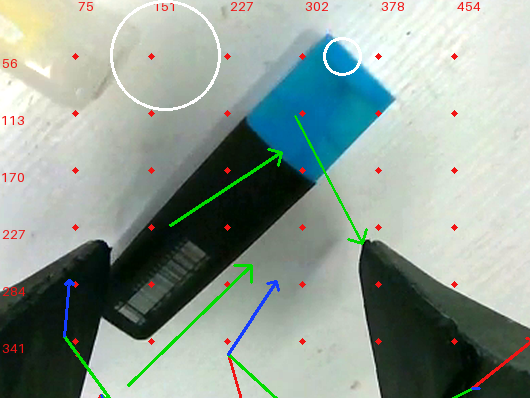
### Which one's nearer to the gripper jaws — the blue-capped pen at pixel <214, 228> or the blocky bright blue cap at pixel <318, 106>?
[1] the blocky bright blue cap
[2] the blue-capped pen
2

